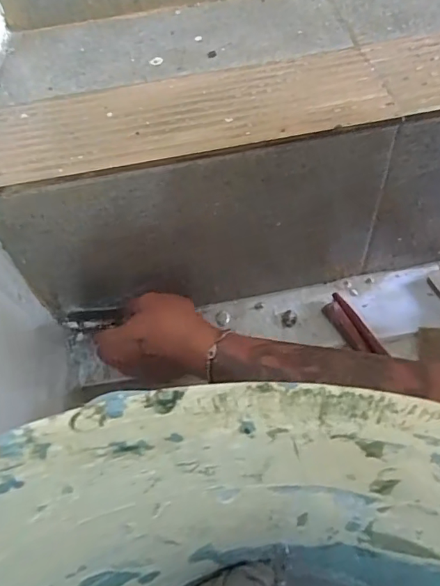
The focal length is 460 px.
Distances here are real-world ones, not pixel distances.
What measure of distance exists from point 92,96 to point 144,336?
8.07 inches

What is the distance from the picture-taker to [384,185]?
15.24 inches

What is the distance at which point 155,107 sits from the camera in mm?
350

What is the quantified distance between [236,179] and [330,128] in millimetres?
82

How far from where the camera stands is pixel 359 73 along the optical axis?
0.347 meters

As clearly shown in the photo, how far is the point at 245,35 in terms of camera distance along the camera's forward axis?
1.269 feet

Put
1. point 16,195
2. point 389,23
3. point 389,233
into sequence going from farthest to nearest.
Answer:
point 389,233 > point 389,23 > point 16,195

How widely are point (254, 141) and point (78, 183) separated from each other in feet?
0.438

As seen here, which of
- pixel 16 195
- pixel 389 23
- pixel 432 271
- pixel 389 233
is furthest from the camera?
pixel 432 271

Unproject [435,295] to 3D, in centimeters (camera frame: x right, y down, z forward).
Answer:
(23.2, -0.4, 50.4)

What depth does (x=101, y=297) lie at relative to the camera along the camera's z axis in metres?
0.476

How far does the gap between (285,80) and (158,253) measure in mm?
193

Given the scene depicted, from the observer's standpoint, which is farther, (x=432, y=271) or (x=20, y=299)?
(x=432, y=271)

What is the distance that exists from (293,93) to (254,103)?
0.035m

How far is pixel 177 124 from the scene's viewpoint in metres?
0.337

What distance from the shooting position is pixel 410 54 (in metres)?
0.349

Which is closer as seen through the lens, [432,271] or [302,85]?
[302,85]

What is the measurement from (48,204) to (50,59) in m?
0.167

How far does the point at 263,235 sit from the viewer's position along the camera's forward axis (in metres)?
0.428

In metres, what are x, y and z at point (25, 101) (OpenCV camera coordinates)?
(-0.169, -0.167, 0.372)

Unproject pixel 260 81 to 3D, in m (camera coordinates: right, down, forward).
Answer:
(0.034, -0.180, 0.355)

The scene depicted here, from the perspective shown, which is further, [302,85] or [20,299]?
[20,299]

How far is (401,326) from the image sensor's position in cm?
49.9
